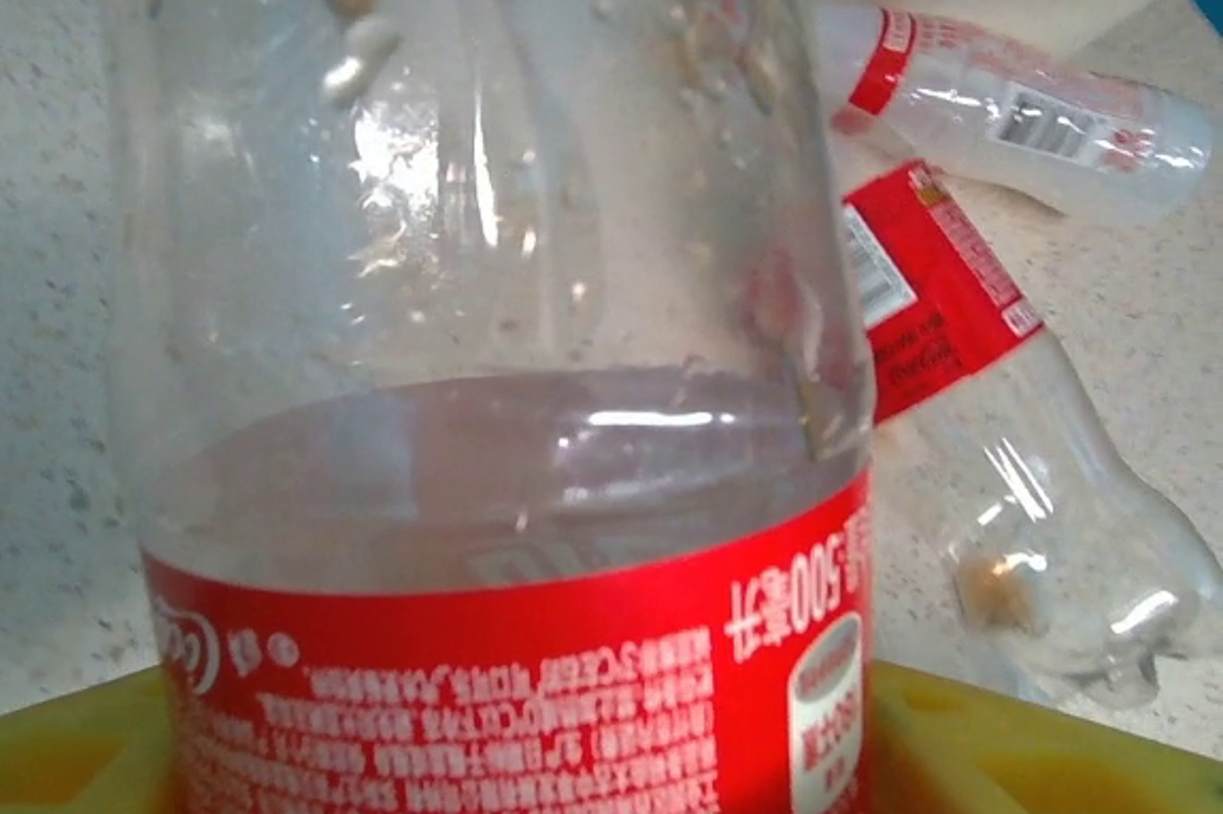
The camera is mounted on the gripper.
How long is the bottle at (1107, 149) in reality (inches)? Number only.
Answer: 6.2
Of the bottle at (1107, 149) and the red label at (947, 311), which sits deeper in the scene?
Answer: bottle
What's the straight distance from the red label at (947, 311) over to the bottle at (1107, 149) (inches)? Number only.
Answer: 6.2
